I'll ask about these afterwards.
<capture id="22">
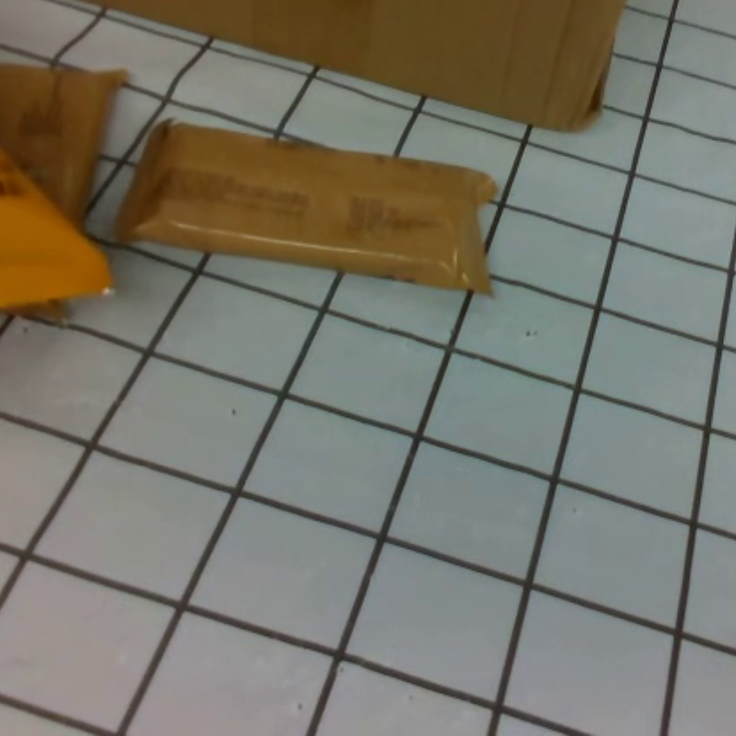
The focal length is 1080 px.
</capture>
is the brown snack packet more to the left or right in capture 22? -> Left.
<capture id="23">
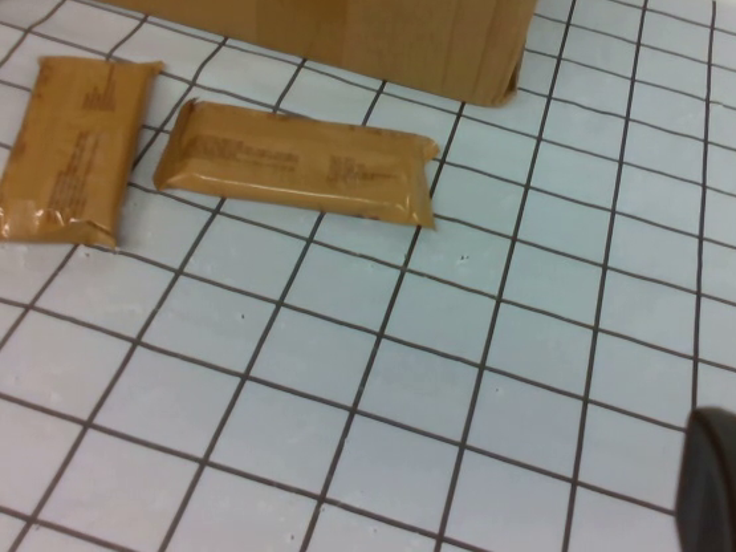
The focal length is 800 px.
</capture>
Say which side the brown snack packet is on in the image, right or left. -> Left.
